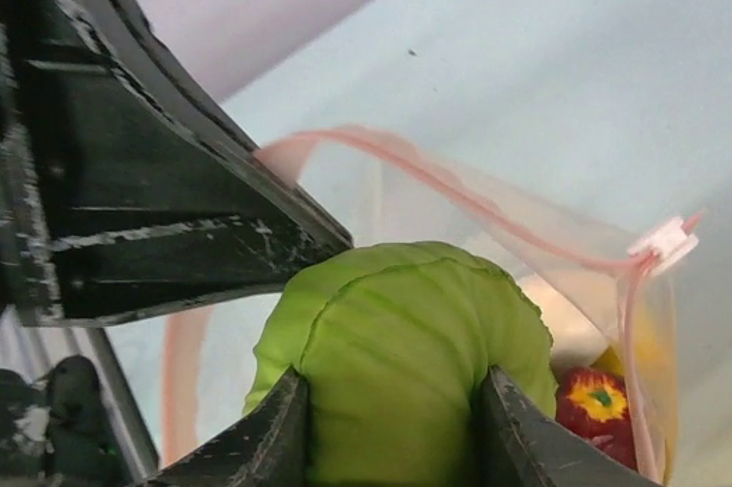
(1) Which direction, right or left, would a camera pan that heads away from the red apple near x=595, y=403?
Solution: left
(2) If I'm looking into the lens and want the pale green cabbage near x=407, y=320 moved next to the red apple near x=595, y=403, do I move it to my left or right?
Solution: left
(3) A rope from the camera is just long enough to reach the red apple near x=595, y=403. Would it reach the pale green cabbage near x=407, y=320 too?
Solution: yes
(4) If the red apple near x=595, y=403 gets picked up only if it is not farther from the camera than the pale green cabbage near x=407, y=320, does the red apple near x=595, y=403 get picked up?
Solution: no
